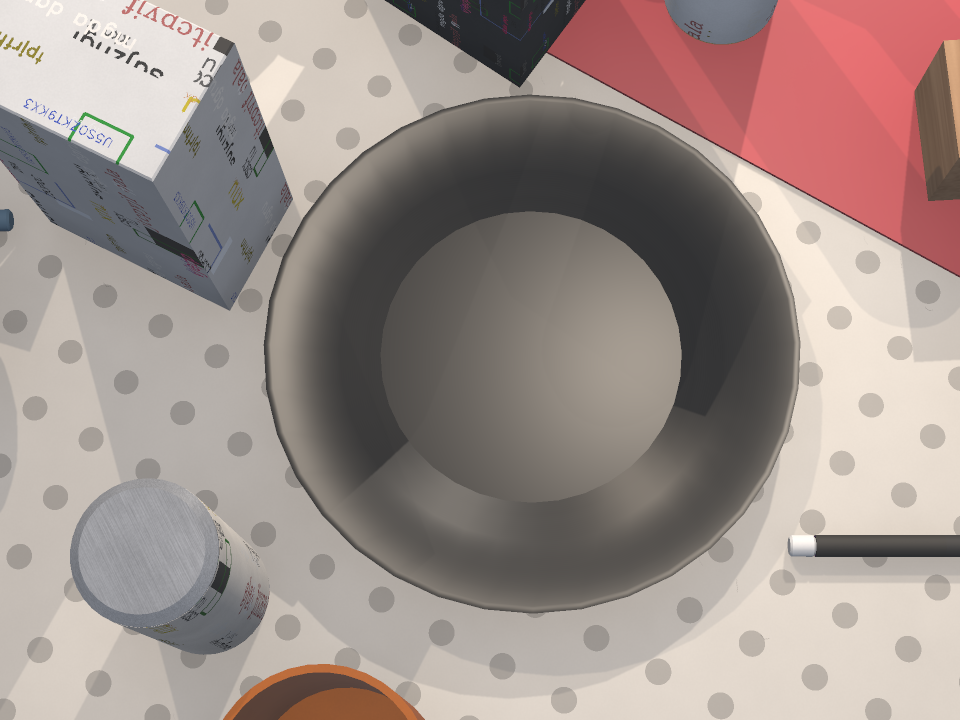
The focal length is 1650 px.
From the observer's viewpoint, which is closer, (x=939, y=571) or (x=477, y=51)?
(x=939, y=571)

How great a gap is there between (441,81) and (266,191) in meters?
0.109

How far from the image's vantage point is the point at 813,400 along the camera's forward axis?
0.727 m

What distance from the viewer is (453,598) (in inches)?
27.03

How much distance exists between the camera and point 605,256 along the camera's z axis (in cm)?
74.1

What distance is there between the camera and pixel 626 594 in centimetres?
68.6

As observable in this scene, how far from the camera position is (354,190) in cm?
73.5

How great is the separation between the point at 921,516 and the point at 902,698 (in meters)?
0.078

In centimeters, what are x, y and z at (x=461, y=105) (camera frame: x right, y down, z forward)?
(-0.8, -11.5, 74.2)

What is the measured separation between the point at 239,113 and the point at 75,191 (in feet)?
0.264

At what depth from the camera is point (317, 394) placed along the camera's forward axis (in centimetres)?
71.7

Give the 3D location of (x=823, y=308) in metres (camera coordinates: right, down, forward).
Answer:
(0.154, -0.023, 0.737)

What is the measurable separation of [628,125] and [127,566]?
1.002 ft

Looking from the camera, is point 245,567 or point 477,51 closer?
point 245,567

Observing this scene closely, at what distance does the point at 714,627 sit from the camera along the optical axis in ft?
2.305

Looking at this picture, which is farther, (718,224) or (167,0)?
(167,0)

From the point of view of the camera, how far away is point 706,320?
0.728 m

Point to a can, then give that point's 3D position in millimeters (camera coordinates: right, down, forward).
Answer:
(168, 568), at (-109, 73, 579)
